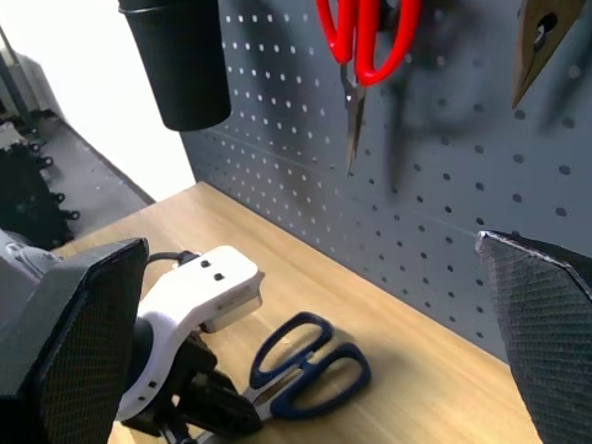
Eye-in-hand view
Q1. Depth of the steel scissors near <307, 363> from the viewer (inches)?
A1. About 15.0 in

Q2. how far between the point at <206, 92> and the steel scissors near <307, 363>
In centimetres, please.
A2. About 23.0 cm

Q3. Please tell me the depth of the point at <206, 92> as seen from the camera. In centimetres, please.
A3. About 38.7 cm

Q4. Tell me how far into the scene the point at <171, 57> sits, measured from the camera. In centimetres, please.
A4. About 36.4 cm

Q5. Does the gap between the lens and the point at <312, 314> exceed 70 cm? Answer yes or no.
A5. No

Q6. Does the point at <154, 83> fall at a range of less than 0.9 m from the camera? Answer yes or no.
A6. Yes

